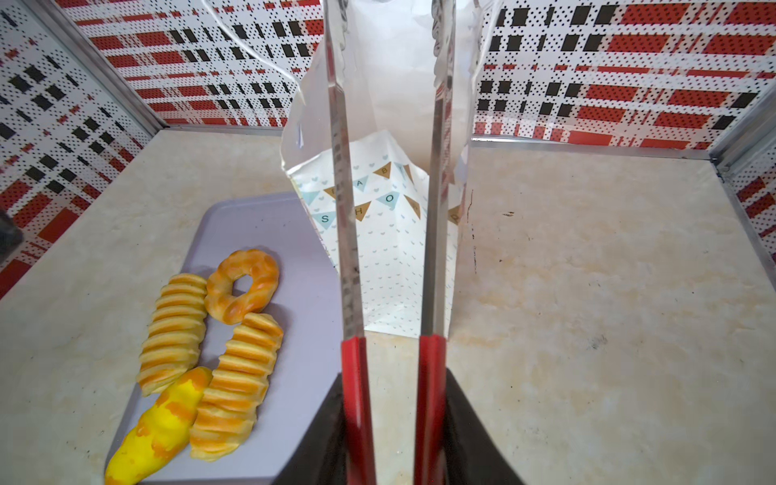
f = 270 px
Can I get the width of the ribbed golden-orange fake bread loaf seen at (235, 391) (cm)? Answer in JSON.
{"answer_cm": 6.1}
